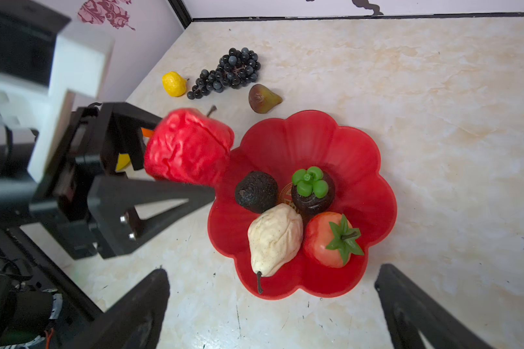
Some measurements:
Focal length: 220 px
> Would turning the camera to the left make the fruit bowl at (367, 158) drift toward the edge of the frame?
yes
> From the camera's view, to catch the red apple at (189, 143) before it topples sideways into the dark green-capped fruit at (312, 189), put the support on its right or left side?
right
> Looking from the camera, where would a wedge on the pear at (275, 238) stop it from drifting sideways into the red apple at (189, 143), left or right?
left
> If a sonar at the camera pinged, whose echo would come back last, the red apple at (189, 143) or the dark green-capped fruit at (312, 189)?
the dark green-capped fruit
